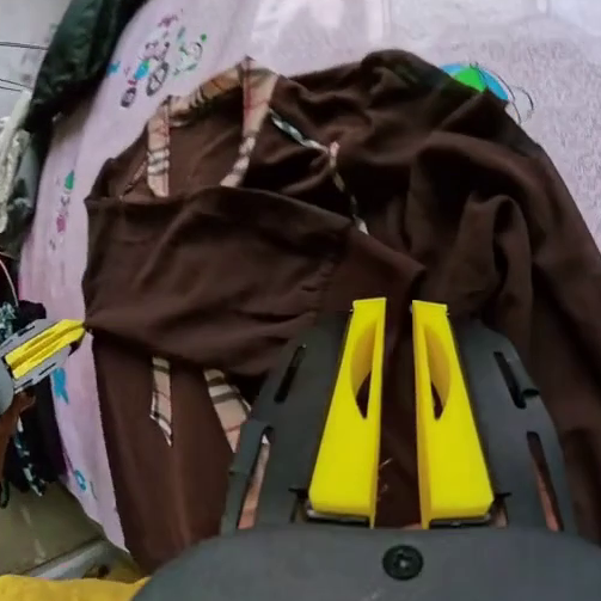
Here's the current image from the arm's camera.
- Of the spot at pixel (374, 172) and the spot at pixel (308, 11), which sits deeper in the scene?
- The spot at pixel (308, 11).
- Now find how far the spot at pixel (507, 23) is from the spot at pixel (580, 369).
- 12.0 inches.
- Is the spot at pixel (464, 142) out past 4 inches from the camera? True or false?
- True.
